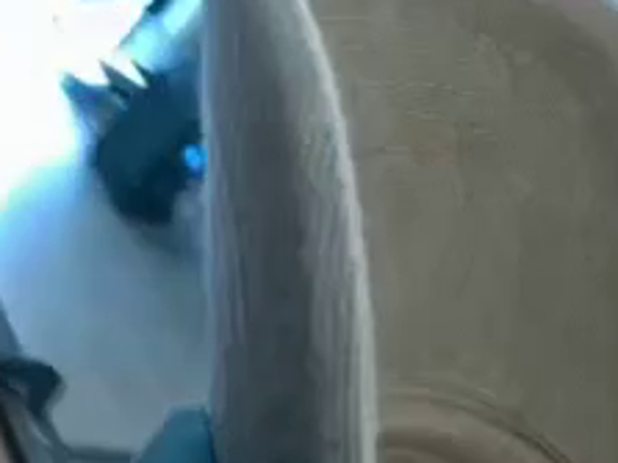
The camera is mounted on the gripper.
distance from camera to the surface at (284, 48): 8.2 cm
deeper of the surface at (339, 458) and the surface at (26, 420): the surface at (26, 420)
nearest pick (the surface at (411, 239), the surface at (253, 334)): the surface at (253, 334)
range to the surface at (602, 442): 16.1 cm
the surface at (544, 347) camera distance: 16.3 cm
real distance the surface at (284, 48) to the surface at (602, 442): 10.8 cm
